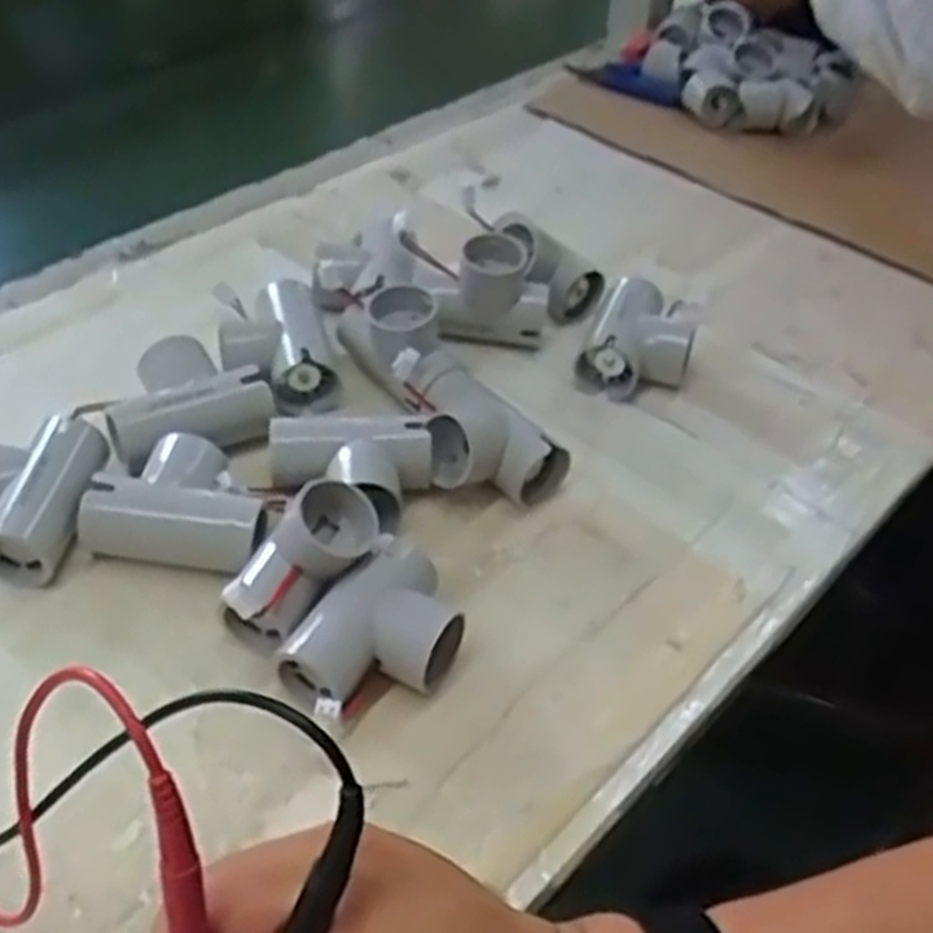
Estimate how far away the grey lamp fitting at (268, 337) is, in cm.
56.7
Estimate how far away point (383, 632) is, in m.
0.418
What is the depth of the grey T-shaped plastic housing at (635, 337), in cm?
59.7
